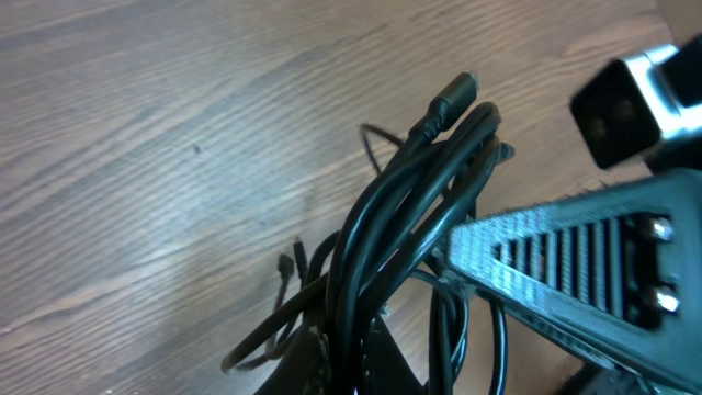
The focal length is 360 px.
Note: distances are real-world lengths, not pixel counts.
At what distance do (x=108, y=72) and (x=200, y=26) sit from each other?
0.093m

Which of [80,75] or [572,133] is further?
[572,133]

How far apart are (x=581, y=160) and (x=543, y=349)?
0.257 meters

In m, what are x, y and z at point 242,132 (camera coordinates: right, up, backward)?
(-0.106, 0.064, -0.345)

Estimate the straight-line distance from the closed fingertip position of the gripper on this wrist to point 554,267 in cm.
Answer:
6.8

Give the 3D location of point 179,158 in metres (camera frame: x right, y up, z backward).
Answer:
(-0.157, 0.036, -0.324)

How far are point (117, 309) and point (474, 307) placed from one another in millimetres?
354

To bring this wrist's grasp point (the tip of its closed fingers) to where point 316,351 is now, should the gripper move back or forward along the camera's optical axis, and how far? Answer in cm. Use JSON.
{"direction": "back", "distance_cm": 2.7}

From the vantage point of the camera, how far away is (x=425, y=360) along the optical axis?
14.97 inches

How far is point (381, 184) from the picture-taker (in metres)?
0.087

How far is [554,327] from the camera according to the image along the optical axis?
4.32 inches

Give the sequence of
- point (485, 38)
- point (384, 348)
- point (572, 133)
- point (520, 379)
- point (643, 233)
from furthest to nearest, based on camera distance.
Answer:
point (572, 133)
point (485, 38)
point (520, 379)
point (643, 233)
point (384, 348)

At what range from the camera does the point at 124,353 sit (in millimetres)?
293

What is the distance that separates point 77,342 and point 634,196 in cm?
37.2

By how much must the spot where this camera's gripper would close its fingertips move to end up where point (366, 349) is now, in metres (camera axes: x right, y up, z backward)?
(0.004, 0.004, 0.025)

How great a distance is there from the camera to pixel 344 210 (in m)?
0.370

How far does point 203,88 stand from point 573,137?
47.2cm

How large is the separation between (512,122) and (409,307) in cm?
26.9

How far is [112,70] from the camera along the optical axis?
31.4 cm

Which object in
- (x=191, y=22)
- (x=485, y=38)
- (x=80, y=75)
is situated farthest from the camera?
(x=485, y=38)

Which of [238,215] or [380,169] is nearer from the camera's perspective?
[238,215]

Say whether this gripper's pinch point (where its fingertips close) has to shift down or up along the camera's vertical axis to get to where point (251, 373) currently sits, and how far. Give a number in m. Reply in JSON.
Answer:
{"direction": "down", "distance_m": 0.126}

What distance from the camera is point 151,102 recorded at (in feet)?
1.055

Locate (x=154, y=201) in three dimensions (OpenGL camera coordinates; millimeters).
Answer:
(-175, -3, -313)

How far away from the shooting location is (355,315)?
0.266 feet

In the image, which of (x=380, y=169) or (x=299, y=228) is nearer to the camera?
(x=299, y=228)

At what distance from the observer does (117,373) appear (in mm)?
290
